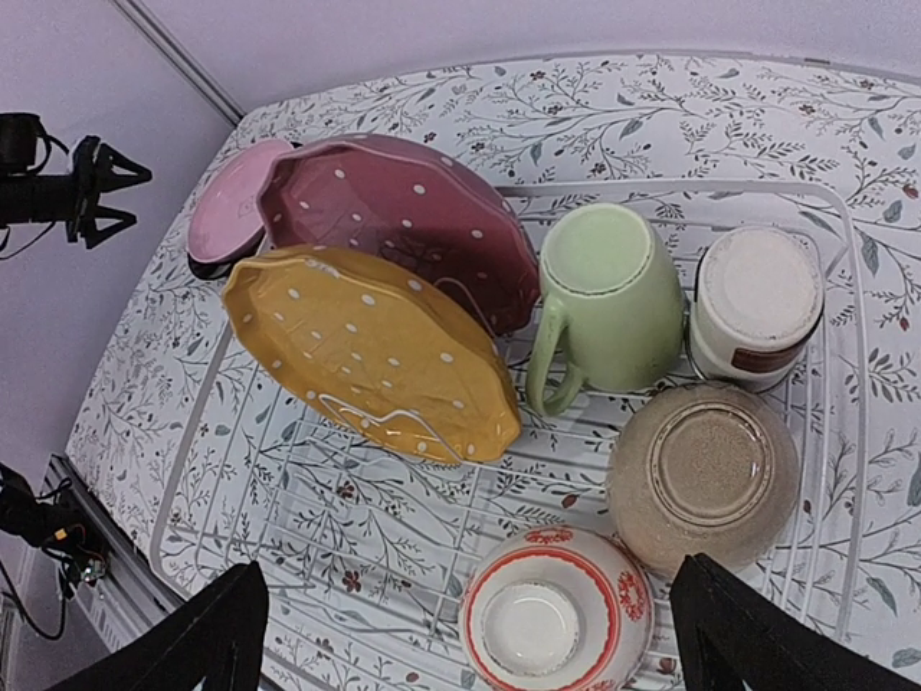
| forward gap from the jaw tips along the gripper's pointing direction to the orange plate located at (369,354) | 0.183 m. |
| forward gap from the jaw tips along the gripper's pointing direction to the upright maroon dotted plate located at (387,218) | 0.234 m. |
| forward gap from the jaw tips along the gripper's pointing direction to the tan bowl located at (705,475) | 0.092 m. |
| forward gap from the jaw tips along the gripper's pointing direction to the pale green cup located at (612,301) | 0.141 m. |
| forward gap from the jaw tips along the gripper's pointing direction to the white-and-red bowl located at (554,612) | 0.067 m. |
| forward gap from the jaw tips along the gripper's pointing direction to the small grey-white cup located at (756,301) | 0.126 m. |
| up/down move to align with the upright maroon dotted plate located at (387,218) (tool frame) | Up: 0.032 m. |
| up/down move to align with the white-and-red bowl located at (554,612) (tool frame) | Down: 0.112 m. |
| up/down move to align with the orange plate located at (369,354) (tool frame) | Down: 0.036 m. |
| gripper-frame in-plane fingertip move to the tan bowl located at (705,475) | Right: 0.110 m; down: 0.053 m. |
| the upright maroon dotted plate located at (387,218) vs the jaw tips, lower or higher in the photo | Higher. |
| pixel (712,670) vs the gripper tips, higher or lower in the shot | Lower. |
